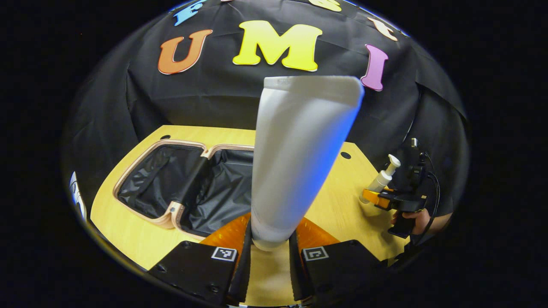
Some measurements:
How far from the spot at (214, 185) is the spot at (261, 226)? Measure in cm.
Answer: 25.7
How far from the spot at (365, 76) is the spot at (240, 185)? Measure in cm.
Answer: 72.0
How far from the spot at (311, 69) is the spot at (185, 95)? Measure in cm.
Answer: 56.3
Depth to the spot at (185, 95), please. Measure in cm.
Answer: 46.6
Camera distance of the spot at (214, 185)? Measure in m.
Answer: 0.306
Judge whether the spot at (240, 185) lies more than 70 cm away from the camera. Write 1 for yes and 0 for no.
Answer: 0
